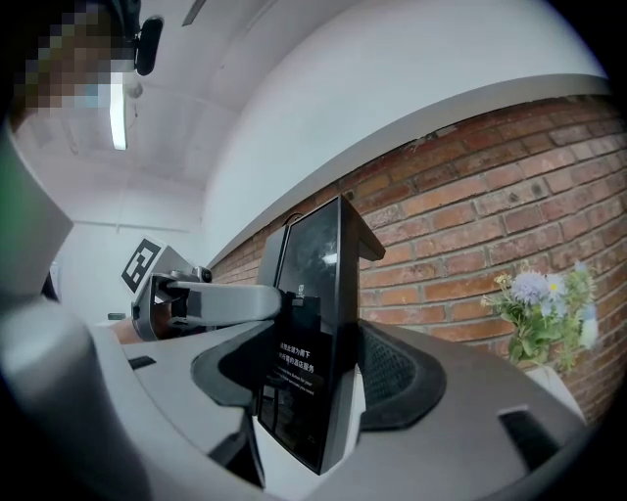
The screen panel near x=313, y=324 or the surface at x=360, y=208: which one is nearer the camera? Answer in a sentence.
That would be the screen panel near x=313, y=324.
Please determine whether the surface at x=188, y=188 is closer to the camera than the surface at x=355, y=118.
no
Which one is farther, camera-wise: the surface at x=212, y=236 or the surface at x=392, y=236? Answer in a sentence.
My answer is the surface at x=212, y=236.
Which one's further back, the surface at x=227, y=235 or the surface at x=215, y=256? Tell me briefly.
The surface at x=215, y=256.
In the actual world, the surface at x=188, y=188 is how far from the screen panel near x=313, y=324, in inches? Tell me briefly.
Estimated: 131.3 inches.
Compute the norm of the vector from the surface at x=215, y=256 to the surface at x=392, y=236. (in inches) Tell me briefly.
About 59.7 inches.
